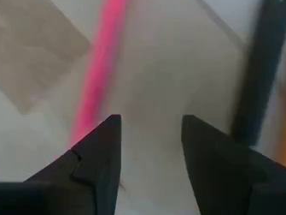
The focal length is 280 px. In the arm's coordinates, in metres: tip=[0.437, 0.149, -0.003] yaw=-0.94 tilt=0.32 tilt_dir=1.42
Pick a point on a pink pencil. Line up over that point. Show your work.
Pink pencil: at (105, 24)
Where the gripper would land: (154, 121)
Error right in the image ≈ -0.021 m
Error up in the image ≈ 0.040 m
Image right, in the arm's axes = (cos(yaw), sin(yaw)) = (cos(-0.94), sin(-0.94)) = (0.590, -0.808)
Image up, in the arm's axes = (-sin(yaw), cos(yaw)) = (0.808, 0.590)
Move = error right × image right + error up × image up = -0.021 × (0.590, -0.808) + 0.040 × (0.808, 0.590) = (0.020, 0.041) m
Goal = tip + move = (0.437, 0.149) + (0.020, 0.041) = (0.457, 0.190) m
Distance to move = √(0.020² + 0.041²) = 0.046 m
Lined up already (within 0.02 m)? 0.046 ≥ 0.02, so no
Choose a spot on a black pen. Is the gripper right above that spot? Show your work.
Black pen: at (265, 50)
Where the gripper would land: (154, 121)
Error right in the image ≈ 0.041 m
Error up in the image ≈ 0.029 m
Image right, in the arm's axes = (cos(yaw), sin(yaw)) = (cos(-0.94), sin(-0.94)) = (0.590, -0.808)
Image up, in the arm's axes = (-sin(yaw), cos(yaw)) = (0.808, 0.590)
Move = error right × image right + error up × image up = 0.041 × (0.590, -0.808) + 0.029 × (0.808, 0.590) = (0.048, -0.016) m
Goal = tip + move = (0.437, 0.149) + (0.048, -0.016) = (0.485, 0.133) m
Distance to move = √(0.048² + (-0.016)²) = 0.051 m
Lined up (within 0.02 m)? 0.051 ≥ 0.02, so no
